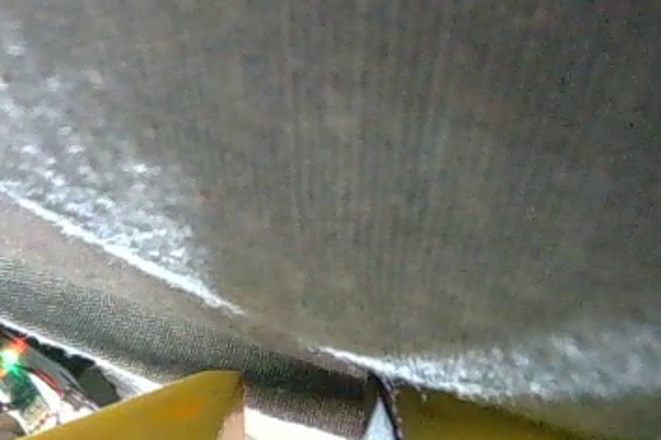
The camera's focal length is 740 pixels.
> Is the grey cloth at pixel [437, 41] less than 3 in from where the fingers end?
Yes.
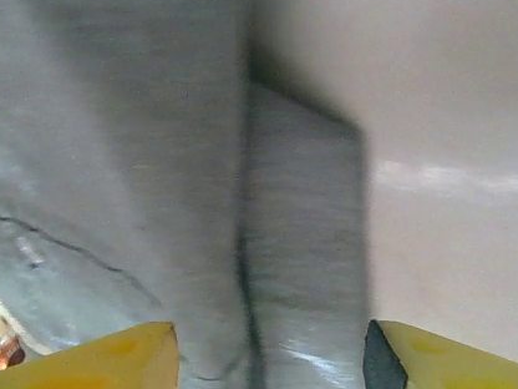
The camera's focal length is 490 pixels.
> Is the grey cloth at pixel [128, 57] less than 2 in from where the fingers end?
No.
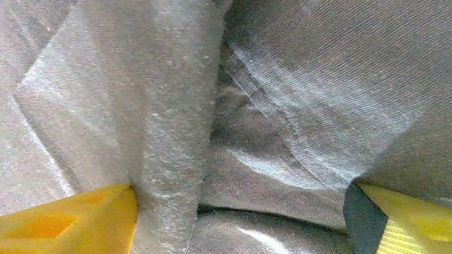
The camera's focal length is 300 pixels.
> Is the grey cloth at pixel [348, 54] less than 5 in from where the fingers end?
Yes.
